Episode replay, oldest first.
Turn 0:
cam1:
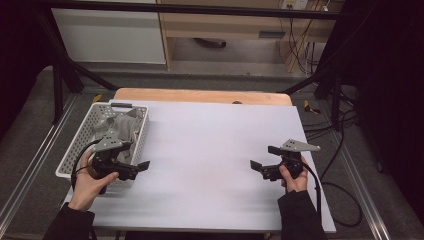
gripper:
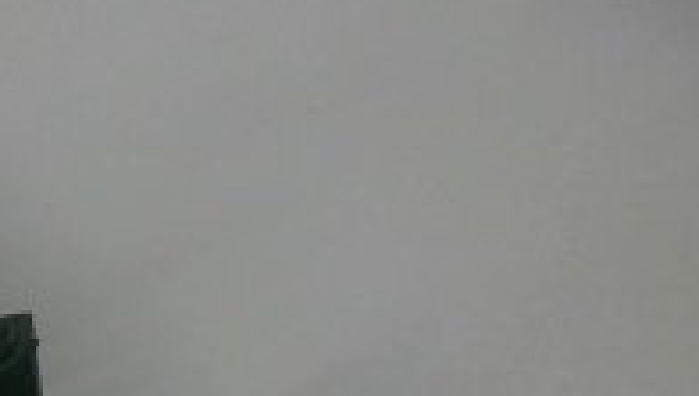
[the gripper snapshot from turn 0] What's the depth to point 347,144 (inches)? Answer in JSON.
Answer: {"answer_in": 12.6}
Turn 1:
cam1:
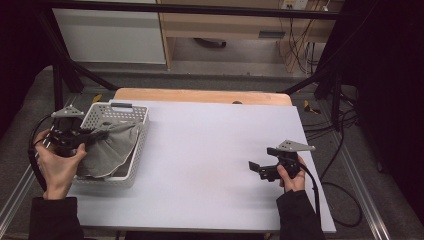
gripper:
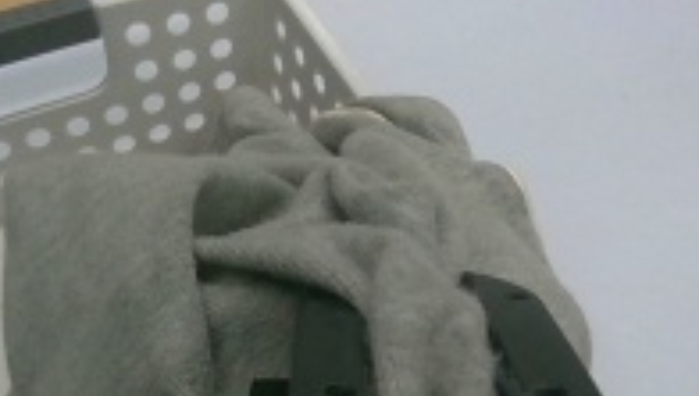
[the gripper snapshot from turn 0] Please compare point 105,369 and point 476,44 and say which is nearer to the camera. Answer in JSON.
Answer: {"answer": "point 105,369"}
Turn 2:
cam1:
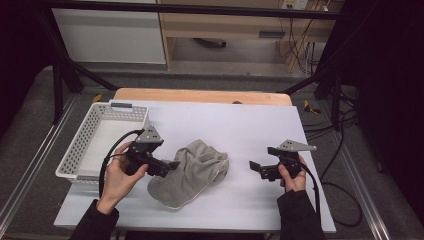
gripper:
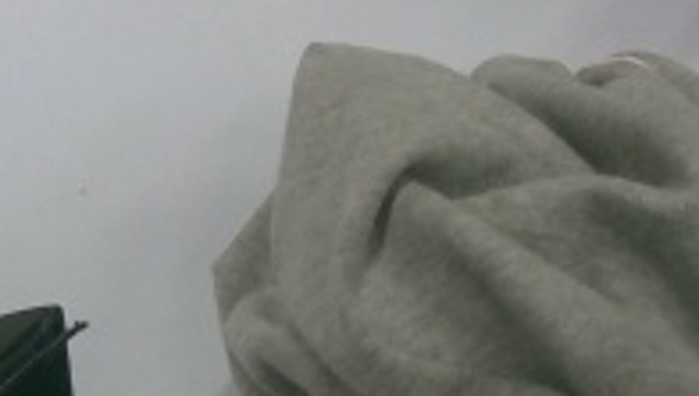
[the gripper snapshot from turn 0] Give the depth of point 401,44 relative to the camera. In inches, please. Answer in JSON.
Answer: {"answer_in": 14.6}
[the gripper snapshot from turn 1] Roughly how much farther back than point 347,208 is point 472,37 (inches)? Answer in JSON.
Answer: {"answer_in": 10.9}
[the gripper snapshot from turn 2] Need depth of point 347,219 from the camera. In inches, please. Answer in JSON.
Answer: {"answer_in": 5.6}
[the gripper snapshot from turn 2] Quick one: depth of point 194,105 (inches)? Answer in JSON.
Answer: {"answer_in": 12.4}
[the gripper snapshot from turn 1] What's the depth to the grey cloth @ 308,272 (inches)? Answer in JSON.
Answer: {"answer_in": 4.3}
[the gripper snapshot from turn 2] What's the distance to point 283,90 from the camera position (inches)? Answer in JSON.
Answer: {"answer_in": 12.6}
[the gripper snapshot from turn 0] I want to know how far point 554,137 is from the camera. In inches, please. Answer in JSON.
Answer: {"answer_in": 13.1}
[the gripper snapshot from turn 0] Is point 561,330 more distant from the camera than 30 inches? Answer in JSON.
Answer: {"answer": false}
